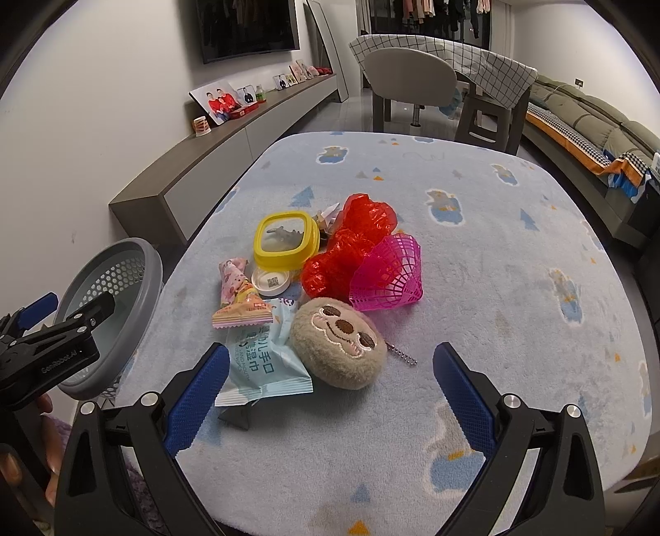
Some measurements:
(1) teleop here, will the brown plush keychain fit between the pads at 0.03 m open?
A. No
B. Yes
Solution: A
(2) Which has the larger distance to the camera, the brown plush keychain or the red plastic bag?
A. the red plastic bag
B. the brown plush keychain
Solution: A
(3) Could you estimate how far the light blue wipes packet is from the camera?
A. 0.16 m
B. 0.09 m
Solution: A
